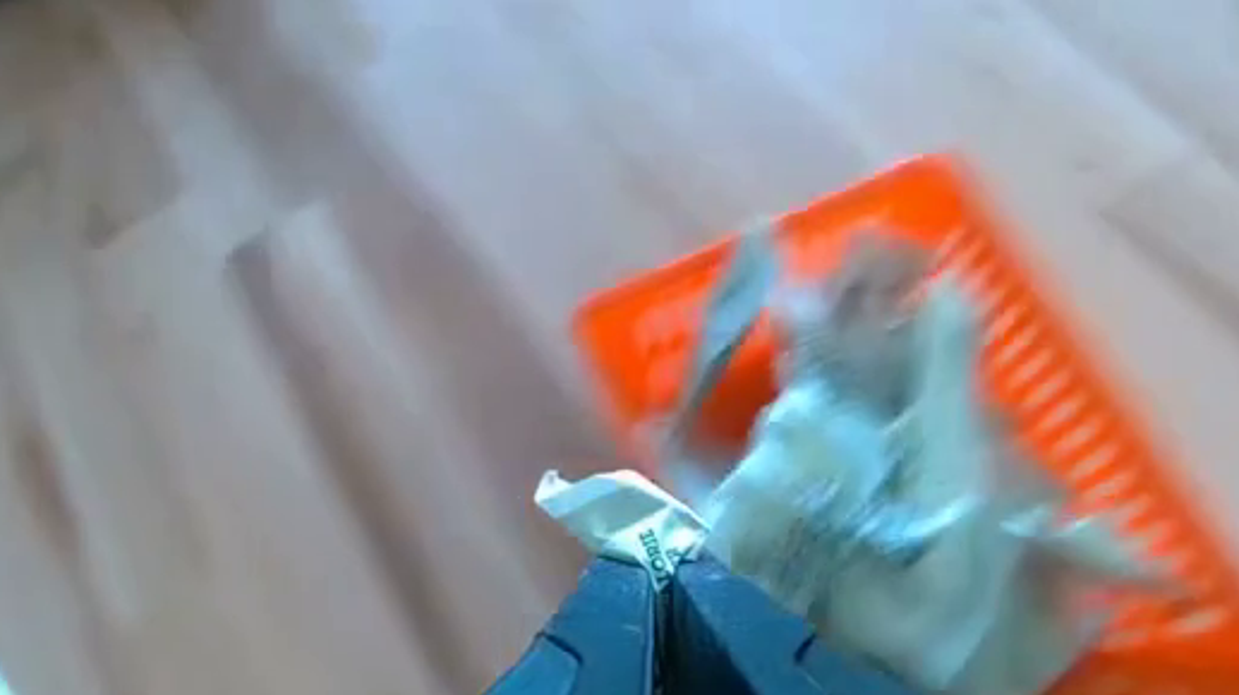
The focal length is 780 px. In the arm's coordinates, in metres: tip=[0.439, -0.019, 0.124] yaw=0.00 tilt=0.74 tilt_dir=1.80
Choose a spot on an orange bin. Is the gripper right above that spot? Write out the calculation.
Orange bin: pixel (1192, 662)
Spot straight below the gripper: (719, 650)
Gap right in the image ≈ 0.110 m
Gap up in the image ≈ -0.008 m
Image right, in the arm's axes = (cos(yaw), sin(yaw)) = (cos(0.00), sin(0.00)) = (1.000, 0.000)
Image up, in the arm's axes = (-sin(yaw), cos(yaw)) = (0.000, 1.000)
Move = gap right * image right + gap up * image up = 0.110 * (1.000, 0.000) + (-0.008) * (0.000, 1.000) = (0.110, -0.008) m
New position = tip + move = (0.439, -0.019) + (0.110, -0.008) = (0.549, -0.027) m
Distance to move = sqrt(0.110^2 + (-0.008)^2) = 0.110 m
Lined up (within 0.02 m)? 0.110 >= 0.02, so no
